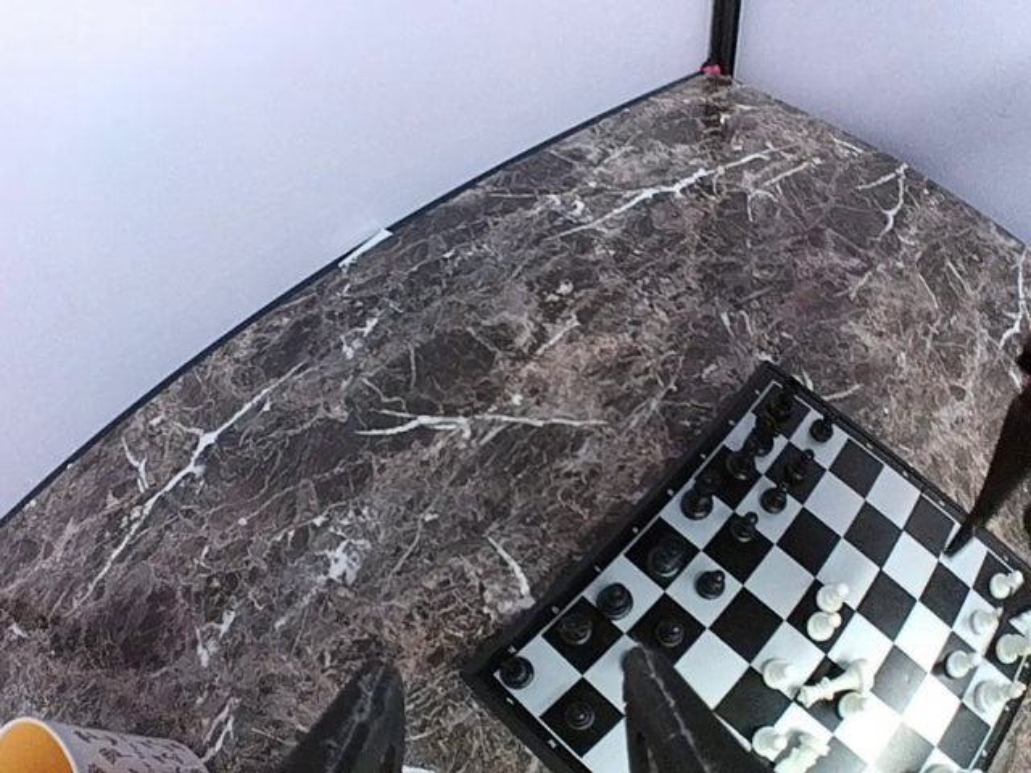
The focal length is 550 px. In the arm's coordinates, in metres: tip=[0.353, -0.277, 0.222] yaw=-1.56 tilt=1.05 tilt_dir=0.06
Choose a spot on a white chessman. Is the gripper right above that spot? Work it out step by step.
White chessman: at (857, 677)
Where the gripper would land: (549, 717)
Error right in the image: about 0.163 m
Error up in the image: about -0.004 m
Image right, in the arm's axes = (cos(yaw), sin(yaw)) = (cos(-1.56), sin(-1.56)) = (0.011, -1.000)
Image up, in the arm's axes = (-sin(yaw), cos(yaw)) = (1.000, 0.011)
Move = error right * image right + error up * image up = 0.163 * (0.011, -1.000) + (-0.004) * (1.000, 0.011) = (-0.002, -0.163) m
Target = tip + move = (0.353, -0.277) + (-0.002, -0.163) = (0.351, -0.440) m
Distance to move = sqrt((-0.002)^2 + (-0.163)^2) = 0.163 m
Lined up (within 0.02 m)? 0.163 >= 0.02, so no
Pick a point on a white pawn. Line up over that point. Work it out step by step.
White pawn: at (832, 596)
Where the gripper would land: (549, 717)
Error right in the image: about 0.159 m
Error up in the image: about 0.045 m
Image right, in the arm's axes = (cos(yaw), sin(yaw)) = (cos(-1.56), sin(-1.56)) = (0.011, -1.000)
Image up, in the arm's axes = (-sin(yaw), cos(yaw)) = (1.000, 0.011)
Move = error right * image right + error up * image up = 0.159 * (0.011, -1.000) + 0.045 * (1.000, 0.011) = (0.047, -0.159) m
Target = tip + move = (0.353, -0.277) + (0.047, -0.159) = (0.400, -0.436) m
Distance to move = sqrt(0.047^2 + (-0.159)^2) = 0.166 m
Lined up already (within 0.02 m)? 0.166 >= 0.02, so no
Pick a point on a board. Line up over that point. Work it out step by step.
Board: at (864, 524)
Where the gripper would land: (549, 717)
Error right in the image: about 0.195 m
Error up in the image: about 0.086 m
Image right, in the arm's axes = (cos(yaw), sin(yaw)) = (cos(-1.56), sin(-1.56)) = (0.011, -1.000)
Image up, in the arm's axes = (-sin(yaw), cos(yaw)) = (1.000, 0.011)
Move = error right * image right + error up * image up = 0.195 * (0.011, -1.000) + 0.086 * (1.000, 0.011) = (0.088, -0.194) m
Target = tip + move = (0.353, -0.277) + (0.088, -0.194) = (0.441, -0.471) m
Distance to move = sqrt(0.088^2 + (-0.194)^2) = 0.213 m
Lined up already (within 0.02 m)? 0.213 >= 0.02, so no
